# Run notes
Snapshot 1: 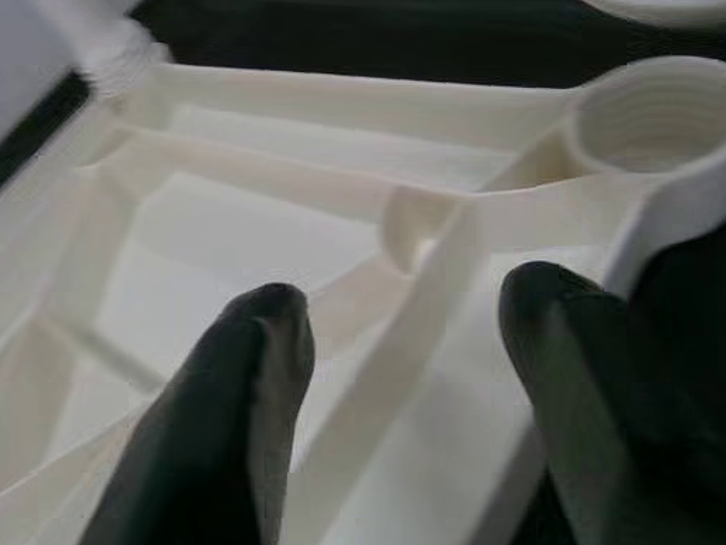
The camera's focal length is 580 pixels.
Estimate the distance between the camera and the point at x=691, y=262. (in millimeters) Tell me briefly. Maybe 163 mm.
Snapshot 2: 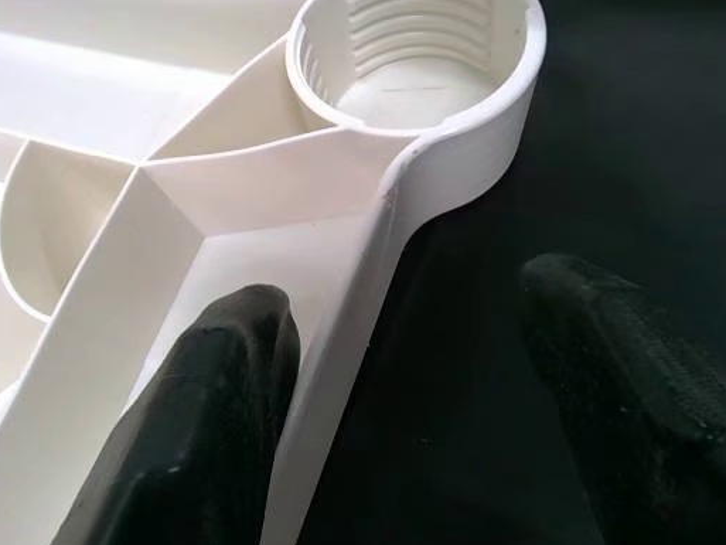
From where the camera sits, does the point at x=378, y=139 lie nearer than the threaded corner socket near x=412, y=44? yes
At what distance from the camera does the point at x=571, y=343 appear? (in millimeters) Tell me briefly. I'd estimate 79 mm.
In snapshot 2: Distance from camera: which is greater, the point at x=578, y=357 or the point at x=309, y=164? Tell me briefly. It's the point at x=309, y=164.
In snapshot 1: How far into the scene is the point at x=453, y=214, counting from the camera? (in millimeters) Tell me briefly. Around 173 mm.
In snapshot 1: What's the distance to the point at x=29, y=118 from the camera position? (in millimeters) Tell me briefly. Roughly 459 mm.
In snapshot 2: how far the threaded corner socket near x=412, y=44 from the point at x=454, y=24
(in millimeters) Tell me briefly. Around 14 mm, point to point.
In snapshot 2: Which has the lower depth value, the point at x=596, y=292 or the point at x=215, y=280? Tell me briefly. the point at x=596, y=292
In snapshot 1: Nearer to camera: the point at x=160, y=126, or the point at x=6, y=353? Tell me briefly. Going with the point at x=6, y=353.
